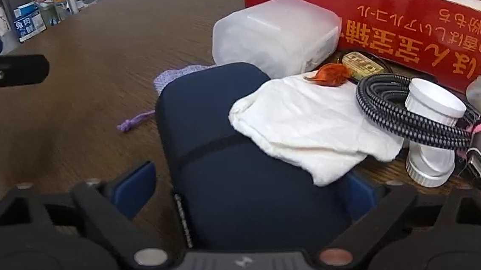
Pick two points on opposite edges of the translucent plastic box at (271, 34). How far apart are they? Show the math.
True size ≈ 9.1 cm
Edges: (217, 21), (334, 50)
Size in the image = sqrt((334 - 217)^2 + (50 - 21)^2) = 121 px
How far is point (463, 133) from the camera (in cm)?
12.3
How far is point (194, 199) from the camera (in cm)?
11.7
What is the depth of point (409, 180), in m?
0.156
